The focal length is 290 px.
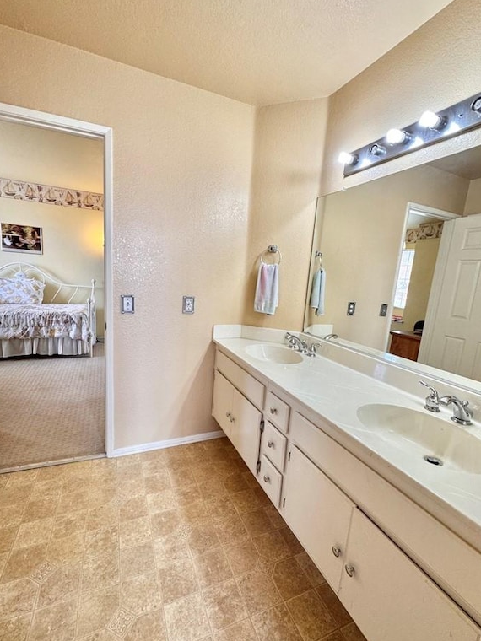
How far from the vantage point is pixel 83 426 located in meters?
2.31

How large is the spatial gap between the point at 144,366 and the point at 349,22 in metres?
2.14

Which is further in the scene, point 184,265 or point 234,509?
point 184,265

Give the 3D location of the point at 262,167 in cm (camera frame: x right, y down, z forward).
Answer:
(15, -107, 202)

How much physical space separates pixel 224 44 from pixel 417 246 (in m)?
1.40

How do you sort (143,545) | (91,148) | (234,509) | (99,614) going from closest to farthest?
(99,614) → (143,545) → (234,509) → (91,148)

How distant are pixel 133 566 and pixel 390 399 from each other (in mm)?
1361

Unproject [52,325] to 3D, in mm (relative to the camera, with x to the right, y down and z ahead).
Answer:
(-2524, 76, 3776)

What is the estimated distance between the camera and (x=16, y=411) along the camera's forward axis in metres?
2.45

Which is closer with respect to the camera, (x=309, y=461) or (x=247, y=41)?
(x=309, y=461)

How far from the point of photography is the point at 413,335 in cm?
139

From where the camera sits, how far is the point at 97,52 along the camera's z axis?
1560 mm

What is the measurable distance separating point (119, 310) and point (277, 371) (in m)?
1.09

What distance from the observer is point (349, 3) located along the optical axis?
1222 mm

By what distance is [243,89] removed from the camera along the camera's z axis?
1819 mm

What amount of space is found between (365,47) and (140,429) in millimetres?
2613

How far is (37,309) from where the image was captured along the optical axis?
3903mm

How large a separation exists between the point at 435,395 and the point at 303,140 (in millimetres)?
1721

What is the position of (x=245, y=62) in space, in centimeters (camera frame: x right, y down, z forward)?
(2, -141, 158)

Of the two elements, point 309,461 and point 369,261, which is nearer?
point 309,461

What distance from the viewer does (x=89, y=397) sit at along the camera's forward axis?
283 cm

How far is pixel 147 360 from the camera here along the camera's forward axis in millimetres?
1987

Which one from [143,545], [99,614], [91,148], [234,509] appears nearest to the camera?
[99,614]
